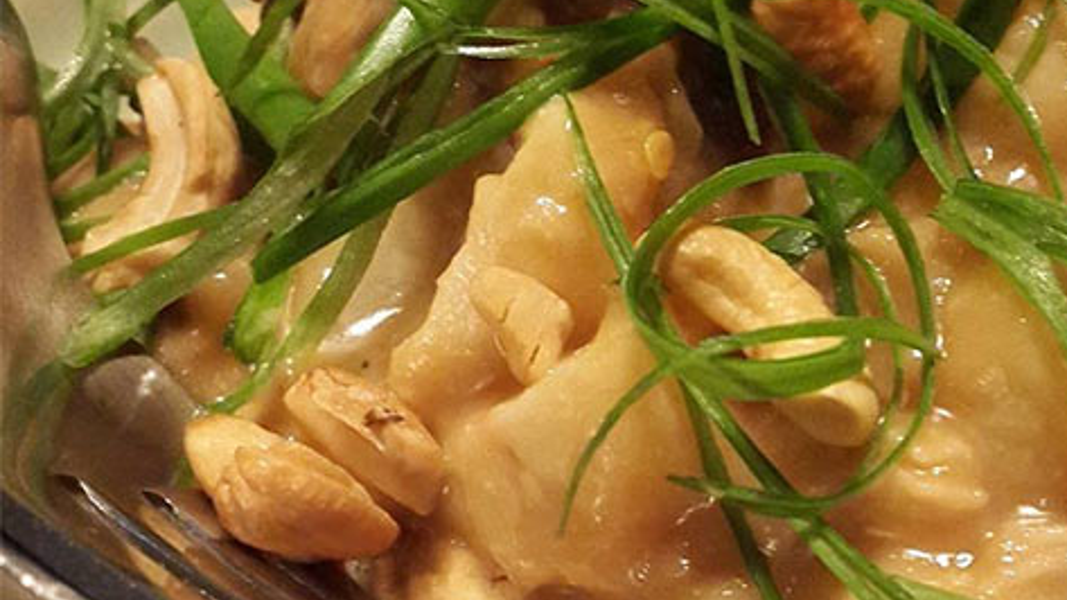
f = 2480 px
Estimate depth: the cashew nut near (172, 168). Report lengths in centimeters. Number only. 27.5
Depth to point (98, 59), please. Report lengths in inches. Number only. 11.8
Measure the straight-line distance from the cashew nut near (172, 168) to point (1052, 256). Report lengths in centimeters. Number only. 10.1
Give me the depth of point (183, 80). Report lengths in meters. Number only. 0.282
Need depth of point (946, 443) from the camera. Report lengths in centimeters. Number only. 23.6
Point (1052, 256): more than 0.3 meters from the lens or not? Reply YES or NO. NO
